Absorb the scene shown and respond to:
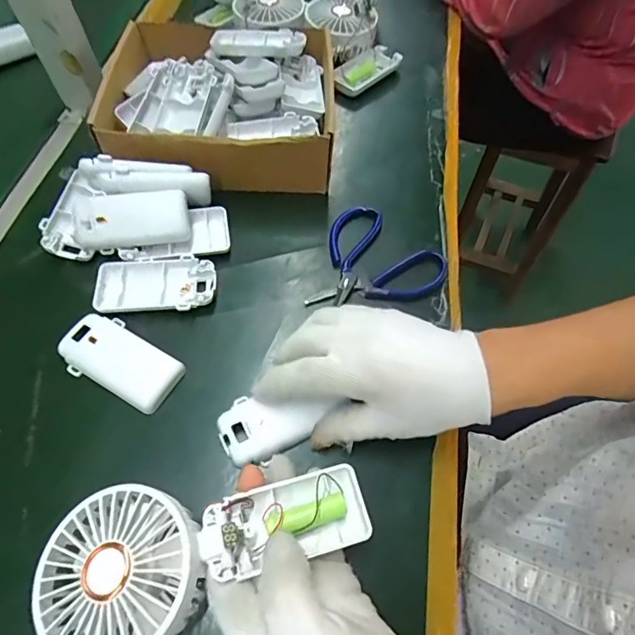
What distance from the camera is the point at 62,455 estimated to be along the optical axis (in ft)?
1.046

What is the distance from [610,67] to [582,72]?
42mm

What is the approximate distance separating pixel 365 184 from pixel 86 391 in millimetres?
314

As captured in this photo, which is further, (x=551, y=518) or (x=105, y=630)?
(x=551, y=518)

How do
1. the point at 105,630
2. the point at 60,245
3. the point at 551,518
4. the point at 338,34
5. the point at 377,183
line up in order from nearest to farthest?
the point at 105,630, the point at 551,518, the point at 60,245, the point at 377,183, the point at 338,34

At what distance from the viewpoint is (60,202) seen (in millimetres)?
403

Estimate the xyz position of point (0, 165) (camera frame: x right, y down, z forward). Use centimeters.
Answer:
(-42.2, -20.3, 60.3)

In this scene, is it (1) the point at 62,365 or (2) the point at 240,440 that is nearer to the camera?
(2) the point at 240,440

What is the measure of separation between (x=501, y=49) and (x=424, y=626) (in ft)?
2.457

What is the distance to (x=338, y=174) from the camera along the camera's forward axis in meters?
0.456

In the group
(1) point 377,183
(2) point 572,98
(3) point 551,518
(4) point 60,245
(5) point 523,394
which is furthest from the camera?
(2) point 572,98

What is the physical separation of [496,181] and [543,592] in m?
1.141

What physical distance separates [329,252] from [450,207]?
13.9 cm

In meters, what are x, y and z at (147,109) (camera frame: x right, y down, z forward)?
(-0.158, -0.193, 0.420)

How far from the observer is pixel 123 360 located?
34.3cm

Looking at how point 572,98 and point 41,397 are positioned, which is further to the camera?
point 572,98

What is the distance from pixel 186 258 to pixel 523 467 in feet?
1.148

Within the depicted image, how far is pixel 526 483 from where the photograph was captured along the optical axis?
1.262 feet

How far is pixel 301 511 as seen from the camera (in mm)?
270

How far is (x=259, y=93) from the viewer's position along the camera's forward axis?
426 mm

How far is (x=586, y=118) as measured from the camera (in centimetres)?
73.0

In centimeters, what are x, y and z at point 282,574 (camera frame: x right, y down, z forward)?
(-1.8, 12.9, 22.8)

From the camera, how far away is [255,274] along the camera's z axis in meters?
0.397
